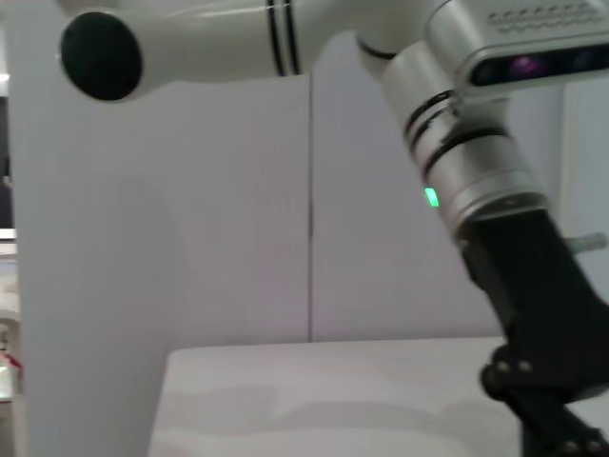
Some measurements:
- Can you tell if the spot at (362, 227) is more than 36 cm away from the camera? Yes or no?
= yes
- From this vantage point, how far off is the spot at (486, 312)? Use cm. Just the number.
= 83.3
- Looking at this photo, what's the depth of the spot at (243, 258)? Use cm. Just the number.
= 74.2
